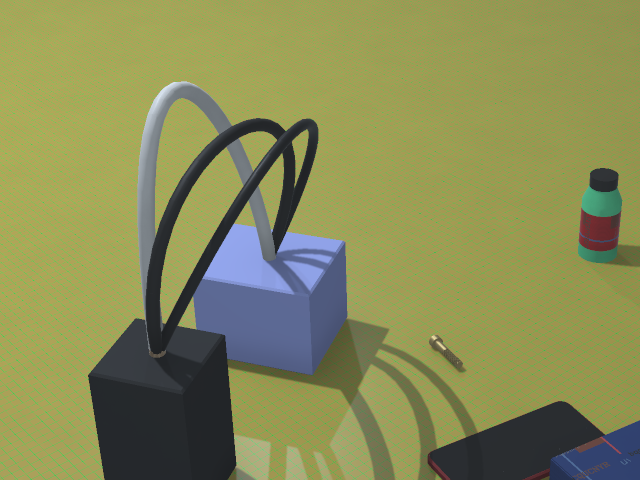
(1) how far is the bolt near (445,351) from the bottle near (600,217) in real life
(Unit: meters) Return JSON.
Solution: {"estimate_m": 0.25}
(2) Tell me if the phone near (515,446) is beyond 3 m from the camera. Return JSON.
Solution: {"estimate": false}
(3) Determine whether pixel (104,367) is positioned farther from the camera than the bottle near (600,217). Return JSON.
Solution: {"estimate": false}
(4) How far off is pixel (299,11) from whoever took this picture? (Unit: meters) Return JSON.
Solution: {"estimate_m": 2.09}
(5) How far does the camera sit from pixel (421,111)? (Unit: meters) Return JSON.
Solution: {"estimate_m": 1.75}
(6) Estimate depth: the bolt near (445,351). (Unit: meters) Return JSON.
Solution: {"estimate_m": 1.27}
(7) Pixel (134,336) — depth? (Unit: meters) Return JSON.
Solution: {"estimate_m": 1.07}
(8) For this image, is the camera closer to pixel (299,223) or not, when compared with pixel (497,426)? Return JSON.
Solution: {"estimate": false}
